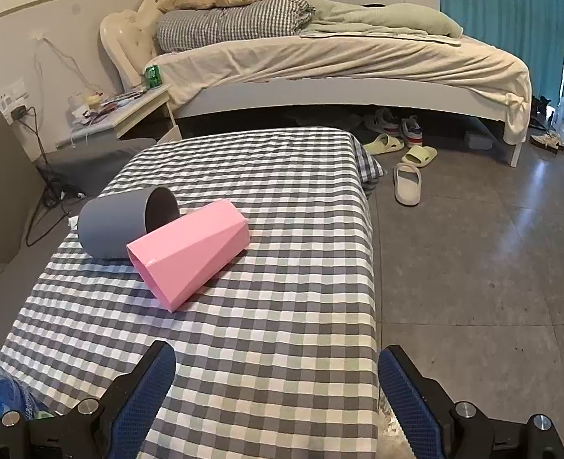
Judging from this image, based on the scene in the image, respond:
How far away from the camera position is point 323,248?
0.276 meters

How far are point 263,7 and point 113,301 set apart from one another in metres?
1.633

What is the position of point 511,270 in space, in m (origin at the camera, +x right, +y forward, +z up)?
(0.790, 0.807, -0.113)

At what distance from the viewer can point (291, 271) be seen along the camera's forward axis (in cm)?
26.1

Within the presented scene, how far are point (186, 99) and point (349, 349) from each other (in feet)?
4.923

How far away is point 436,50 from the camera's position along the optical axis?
1.050 metres

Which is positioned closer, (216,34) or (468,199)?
(468,199)

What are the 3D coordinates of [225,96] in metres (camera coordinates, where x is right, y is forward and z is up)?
(-0.274, 1.377, 0.664)

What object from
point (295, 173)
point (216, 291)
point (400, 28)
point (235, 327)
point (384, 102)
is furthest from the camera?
point (400, 28)

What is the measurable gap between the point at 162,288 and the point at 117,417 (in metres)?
0.154

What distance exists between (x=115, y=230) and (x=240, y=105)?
129.9cm

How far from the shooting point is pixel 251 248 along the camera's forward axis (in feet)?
0.945

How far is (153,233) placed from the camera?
22.9 centimetres

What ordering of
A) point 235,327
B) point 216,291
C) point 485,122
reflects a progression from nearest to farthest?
point 235,327
point 216,291
point 485,122

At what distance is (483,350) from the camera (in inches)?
24.85

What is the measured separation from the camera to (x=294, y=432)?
157 millimetres

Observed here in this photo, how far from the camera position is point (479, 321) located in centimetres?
69.8

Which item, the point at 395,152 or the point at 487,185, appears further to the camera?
the point at 395,152

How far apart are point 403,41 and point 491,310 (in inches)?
45.09

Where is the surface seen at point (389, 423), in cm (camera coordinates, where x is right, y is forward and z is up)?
(25.2, 55.2, -43.5)

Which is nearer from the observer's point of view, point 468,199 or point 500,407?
point 500,407

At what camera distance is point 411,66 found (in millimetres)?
1131

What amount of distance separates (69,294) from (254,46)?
1350 mm
